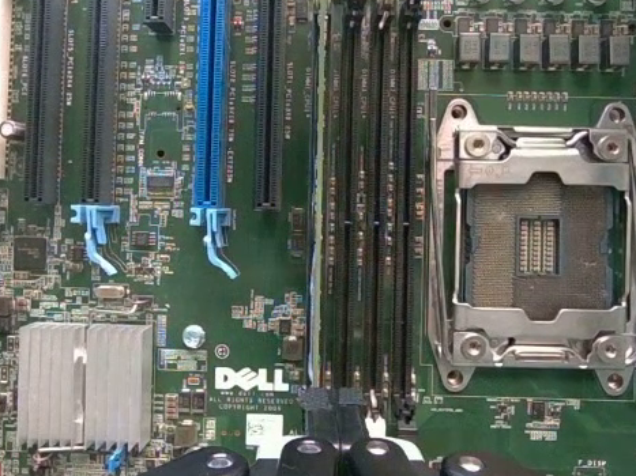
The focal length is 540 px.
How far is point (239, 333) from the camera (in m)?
0.194
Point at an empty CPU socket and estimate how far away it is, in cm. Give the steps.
Position in the image: (542, 235)
Opposite edges: (538, 367), (543, 128)
Apparent span = sqrt((543 - 538)^2 + (367 - 128)^2) = 239 px
Actual span: about 8.4 cm
Depth = focal length * actual span / apparent span = 540 * 8.4 / 239 = 19.0 cm
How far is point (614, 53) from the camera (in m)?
0.187
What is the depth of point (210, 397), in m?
0.193
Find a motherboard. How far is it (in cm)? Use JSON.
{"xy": [155, 147], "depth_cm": 19.7}
